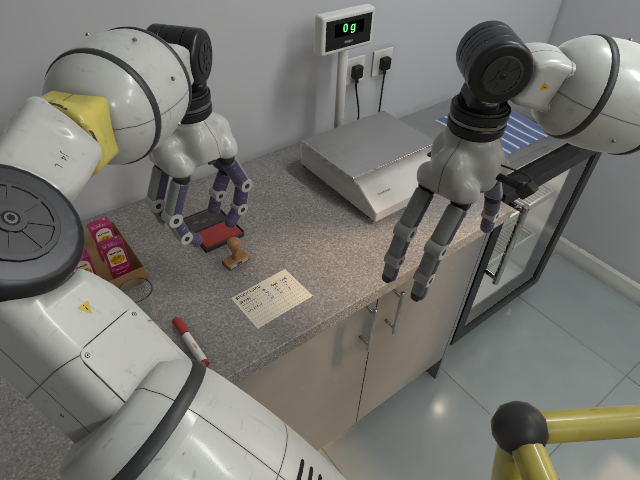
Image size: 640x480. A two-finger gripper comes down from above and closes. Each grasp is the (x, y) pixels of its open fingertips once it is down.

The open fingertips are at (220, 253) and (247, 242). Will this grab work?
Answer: Yes

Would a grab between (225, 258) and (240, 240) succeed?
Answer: Yes

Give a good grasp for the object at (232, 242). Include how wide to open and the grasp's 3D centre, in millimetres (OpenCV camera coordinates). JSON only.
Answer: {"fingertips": [[224, 253], [243, 244]], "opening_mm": 50, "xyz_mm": [-198, 21, 1119]}

